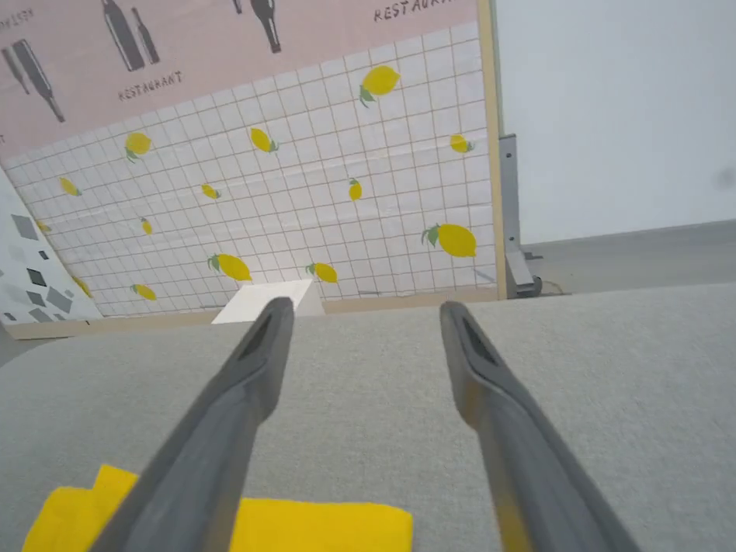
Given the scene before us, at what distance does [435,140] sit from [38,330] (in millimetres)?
1600

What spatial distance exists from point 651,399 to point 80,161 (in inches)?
47.47

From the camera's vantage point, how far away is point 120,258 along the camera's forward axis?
1.10 metres

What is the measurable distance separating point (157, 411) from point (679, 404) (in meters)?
0.41

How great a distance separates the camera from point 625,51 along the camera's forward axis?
0.78m

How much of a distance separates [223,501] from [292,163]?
2.790 feet

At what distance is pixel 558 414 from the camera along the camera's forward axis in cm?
25.7

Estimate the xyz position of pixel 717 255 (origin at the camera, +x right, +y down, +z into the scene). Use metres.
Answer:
(0.871, -0.052, 0.957)

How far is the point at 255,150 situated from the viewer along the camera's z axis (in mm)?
849

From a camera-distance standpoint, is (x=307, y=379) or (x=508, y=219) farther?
(x=508, y=219)

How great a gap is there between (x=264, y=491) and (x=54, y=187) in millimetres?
1152

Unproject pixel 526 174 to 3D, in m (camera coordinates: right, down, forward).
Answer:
(0.388, -0.248, 0.947)

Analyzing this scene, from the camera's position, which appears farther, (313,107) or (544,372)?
(313,107)

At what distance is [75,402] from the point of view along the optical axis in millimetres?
394

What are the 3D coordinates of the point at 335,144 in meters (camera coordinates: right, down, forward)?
(-0.067, -0.279, 0.811)

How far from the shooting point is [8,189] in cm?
102.7

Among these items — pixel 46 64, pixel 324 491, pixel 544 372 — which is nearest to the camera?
pixel 324 491

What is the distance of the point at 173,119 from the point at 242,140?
6.58 inches

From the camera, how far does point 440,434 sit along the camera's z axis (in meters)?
0.26

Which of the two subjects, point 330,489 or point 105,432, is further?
point 105,432

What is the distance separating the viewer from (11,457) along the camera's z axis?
33.8 centimetres

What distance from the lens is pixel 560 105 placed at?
0.86 m

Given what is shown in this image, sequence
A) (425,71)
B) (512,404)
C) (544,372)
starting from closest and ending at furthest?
1. (512,404)
2. (544,372)
3. (425,71)
